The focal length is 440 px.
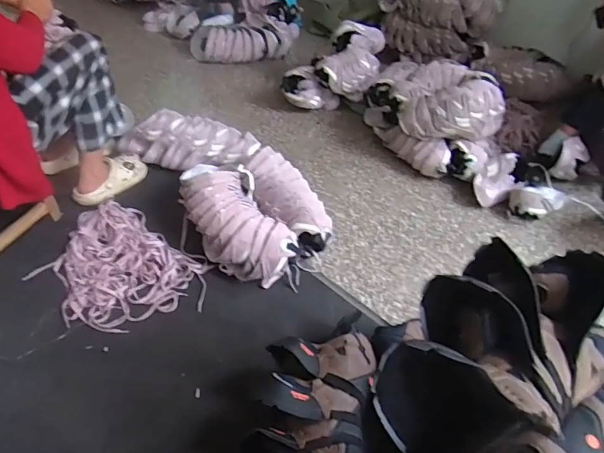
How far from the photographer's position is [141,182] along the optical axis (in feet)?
4.877

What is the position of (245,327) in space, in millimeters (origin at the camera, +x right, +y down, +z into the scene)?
(-136, 246, 1062)

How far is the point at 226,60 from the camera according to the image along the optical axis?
2.129 meters

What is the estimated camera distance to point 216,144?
1463 mm

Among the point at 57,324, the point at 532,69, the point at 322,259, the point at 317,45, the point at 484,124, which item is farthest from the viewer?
the point at 317,45

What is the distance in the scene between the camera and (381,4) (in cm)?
231.4

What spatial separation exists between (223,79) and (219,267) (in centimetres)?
120.8

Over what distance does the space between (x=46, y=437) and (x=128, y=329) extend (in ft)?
0.860

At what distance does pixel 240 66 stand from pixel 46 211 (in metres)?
1.242

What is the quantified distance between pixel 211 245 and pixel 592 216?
3.985 feet

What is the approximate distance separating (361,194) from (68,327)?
3.100ft

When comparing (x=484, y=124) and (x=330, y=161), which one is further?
(x=330, y=161)

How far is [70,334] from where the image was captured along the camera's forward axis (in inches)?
39.93

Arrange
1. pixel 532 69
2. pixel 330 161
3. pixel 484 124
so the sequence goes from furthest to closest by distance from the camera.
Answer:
1. pixel 532 69
2. pixel 330 161
3. pixel 484 124

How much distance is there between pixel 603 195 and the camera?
153.8cm

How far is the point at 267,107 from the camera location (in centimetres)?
187.5

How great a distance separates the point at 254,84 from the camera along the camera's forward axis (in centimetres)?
205.8

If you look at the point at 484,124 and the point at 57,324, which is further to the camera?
the point at 484,124

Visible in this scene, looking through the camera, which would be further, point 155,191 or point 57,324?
point 155,191

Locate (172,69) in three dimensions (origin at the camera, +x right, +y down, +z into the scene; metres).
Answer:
(-0.615, -0.749, 2.086)

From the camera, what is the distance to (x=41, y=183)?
1077 mm

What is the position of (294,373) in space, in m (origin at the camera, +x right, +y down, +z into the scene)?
(-0.014, 0.298, 0.889)

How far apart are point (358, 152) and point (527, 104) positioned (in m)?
0.944
